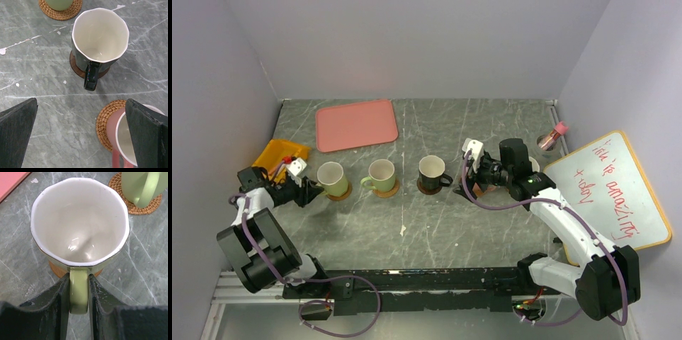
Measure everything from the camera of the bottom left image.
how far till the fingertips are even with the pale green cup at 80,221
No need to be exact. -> ~56 mm
